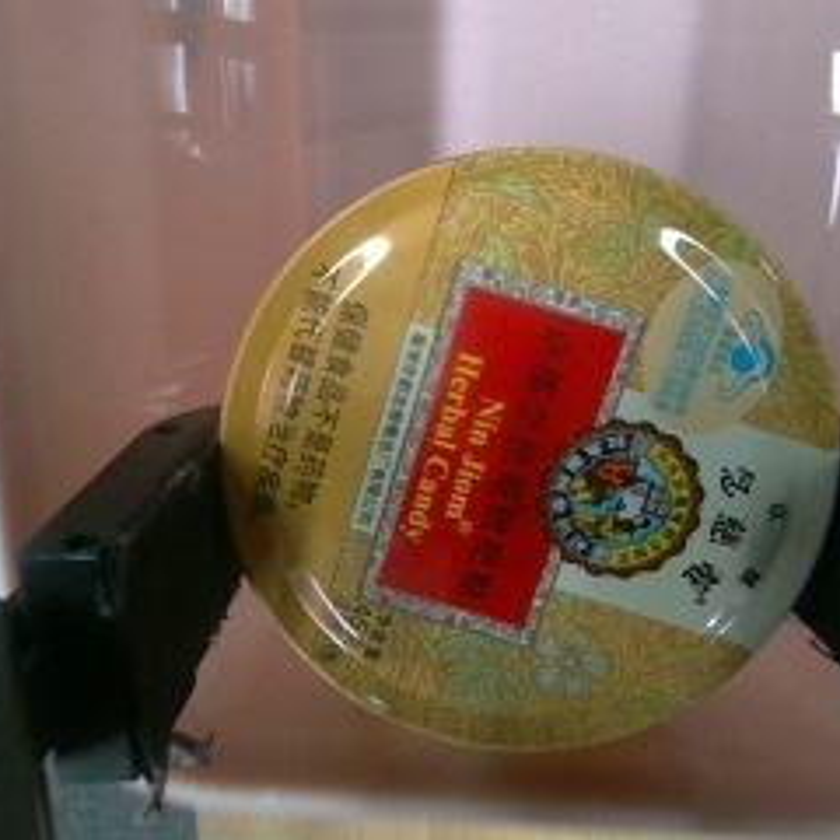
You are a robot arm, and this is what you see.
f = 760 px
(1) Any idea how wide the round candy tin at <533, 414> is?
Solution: 6.7 cm
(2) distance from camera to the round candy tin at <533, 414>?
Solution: 8.1 cm
